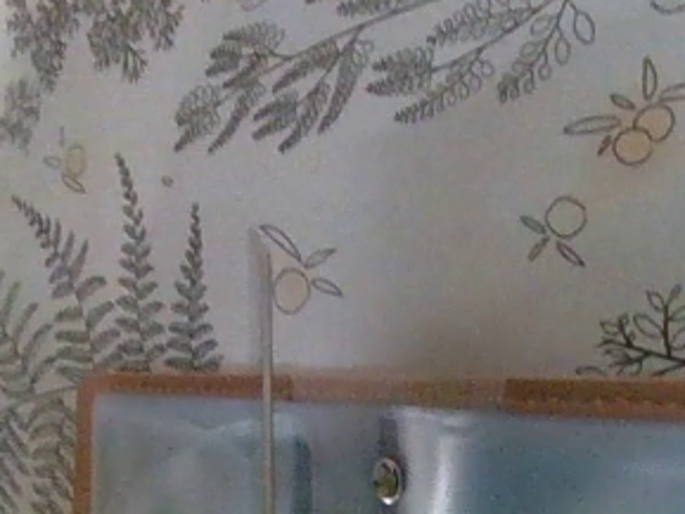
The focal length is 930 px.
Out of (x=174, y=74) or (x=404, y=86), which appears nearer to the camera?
(x=404, y=86)

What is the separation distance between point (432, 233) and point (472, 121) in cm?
1.8

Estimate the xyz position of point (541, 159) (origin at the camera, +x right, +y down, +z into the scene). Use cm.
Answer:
(2.7, -1.3, 13.3)

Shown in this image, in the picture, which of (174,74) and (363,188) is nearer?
(363,188)

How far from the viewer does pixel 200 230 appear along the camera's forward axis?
0.178 m

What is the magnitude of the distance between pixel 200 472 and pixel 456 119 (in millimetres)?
78

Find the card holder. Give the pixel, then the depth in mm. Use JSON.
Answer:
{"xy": [560, 396], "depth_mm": 126}

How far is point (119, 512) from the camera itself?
0.584 feet

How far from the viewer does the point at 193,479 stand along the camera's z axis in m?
0.168

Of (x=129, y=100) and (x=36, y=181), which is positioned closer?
(x=129, y=100)

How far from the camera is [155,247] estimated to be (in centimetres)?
18.7

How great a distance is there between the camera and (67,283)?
207 millimetres

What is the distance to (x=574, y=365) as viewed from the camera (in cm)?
12.8

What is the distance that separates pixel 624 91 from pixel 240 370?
0.272 ft

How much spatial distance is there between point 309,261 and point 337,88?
1.16 inches

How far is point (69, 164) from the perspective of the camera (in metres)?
0.208

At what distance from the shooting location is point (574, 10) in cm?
13.0

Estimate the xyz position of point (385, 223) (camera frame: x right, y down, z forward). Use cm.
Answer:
(0.7, -0.5, 15.0)
